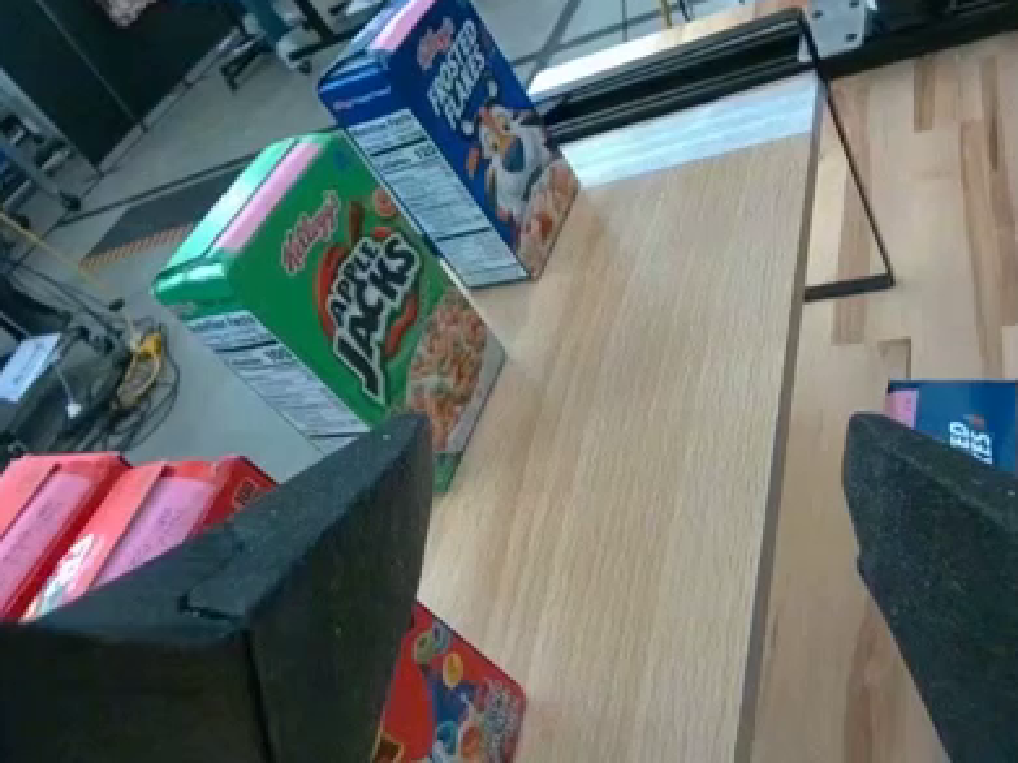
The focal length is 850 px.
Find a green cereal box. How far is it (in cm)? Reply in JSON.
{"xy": [305, 285], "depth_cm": 27.5}
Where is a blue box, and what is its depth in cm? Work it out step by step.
Location: (420, 89)
Endpoints: (376, 19), (535, 275)
Apparent span = √((535 - 376)² + (275 - 19)²) = 301 px
Actual span ≈ 12.9 cm
Distance = focal length · actual span / apparent span = 850 · 12.9 / 301 = 36.4 cm
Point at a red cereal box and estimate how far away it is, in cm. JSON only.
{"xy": [173, 498], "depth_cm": 18.2}
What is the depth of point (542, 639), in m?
0.253
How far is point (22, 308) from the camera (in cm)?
305.1
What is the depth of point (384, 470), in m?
0.086
